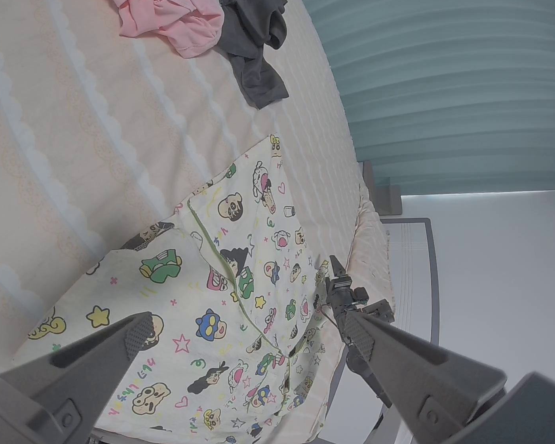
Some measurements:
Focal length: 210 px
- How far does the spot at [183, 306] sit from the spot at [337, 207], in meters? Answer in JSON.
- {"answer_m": 0.649}
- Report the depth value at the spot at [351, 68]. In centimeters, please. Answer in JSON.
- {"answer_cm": 110.7}
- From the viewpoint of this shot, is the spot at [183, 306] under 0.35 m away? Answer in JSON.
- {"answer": true}
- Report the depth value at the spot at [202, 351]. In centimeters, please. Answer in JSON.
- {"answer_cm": 22.5}
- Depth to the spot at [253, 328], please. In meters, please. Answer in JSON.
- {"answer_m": 0.318}
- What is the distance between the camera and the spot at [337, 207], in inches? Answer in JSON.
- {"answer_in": 29.6}
